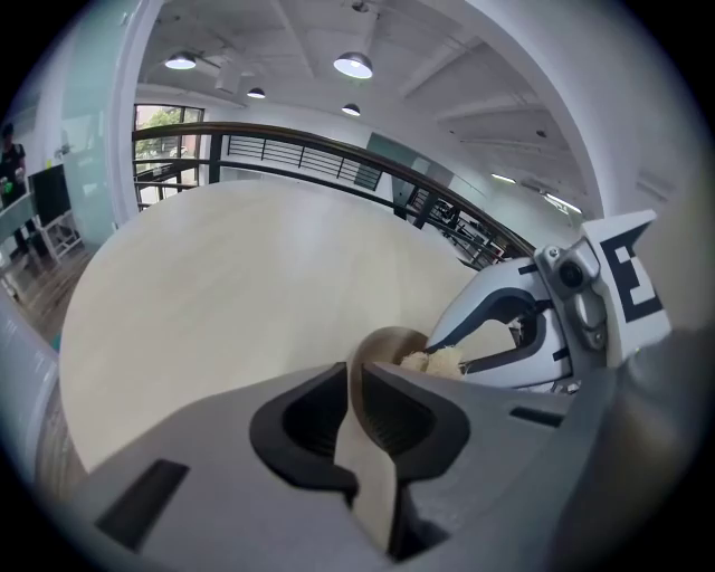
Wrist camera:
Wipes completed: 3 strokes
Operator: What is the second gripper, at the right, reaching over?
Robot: the pale round table
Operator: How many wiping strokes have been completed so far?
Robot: 3 strokes have been completed.
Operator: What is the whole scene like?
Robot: Two grippers are working over a large pale table in a bright indoor space with a white ceiling and hanging lamps. Behind the table is a dark railing, with a window beyond it at the left. A person is partly visible at the far left edge.
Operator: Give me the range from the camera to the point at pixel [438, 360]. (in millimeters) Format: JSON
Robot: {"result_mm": 113}
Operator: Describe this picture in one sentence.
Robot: A wide-angle wrist view shows a gripper holding a brown, rounded object over a pale table while another gripper at the right holds something tan and fluffy close to it.
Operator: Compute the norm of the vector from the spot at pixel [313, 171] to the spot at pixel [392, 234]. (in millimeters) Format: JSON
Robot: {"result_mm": 6556}
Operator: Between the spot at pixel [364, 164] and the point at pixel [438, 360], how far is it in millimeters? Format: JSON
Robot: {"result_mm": 985}
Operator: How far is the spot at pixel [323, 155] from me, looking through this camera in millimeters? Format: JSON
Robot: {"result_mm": 4983}
